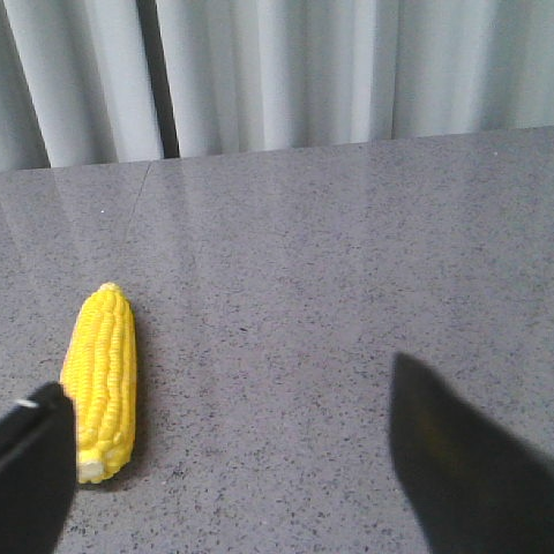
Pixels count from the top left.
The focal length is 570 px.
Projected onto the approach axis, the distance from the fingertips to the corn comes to 213 millimetres.
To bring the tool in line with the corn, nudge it left.
